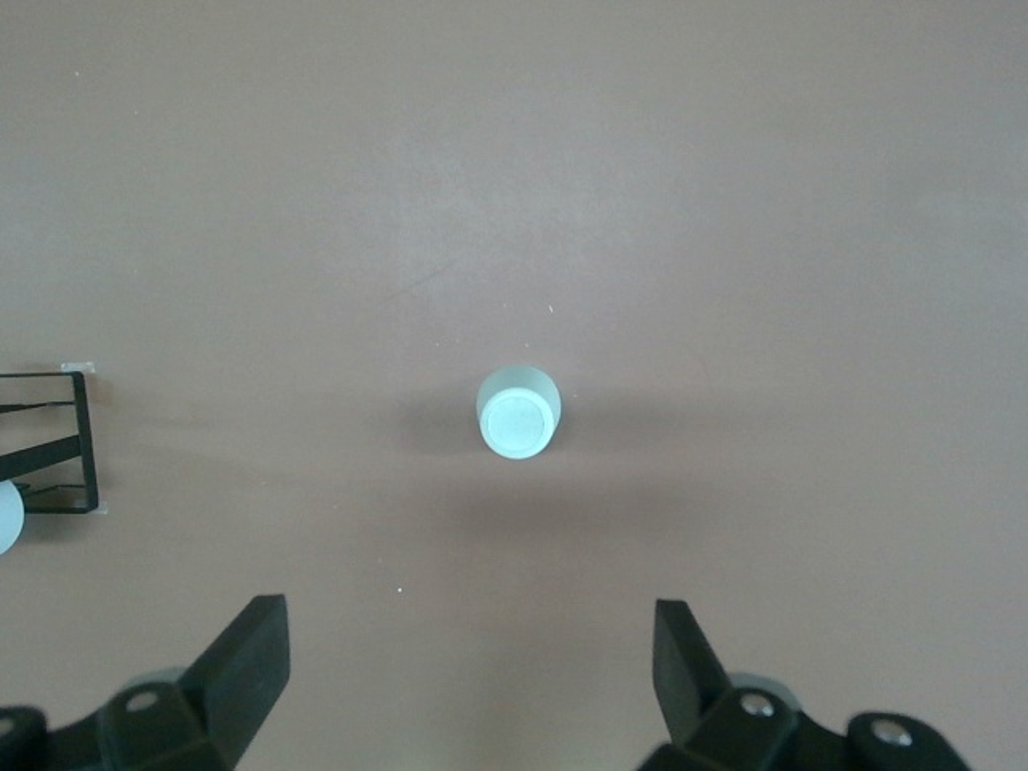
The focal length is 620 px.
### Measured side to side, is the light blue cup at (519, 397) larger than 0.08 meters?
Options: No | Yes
No

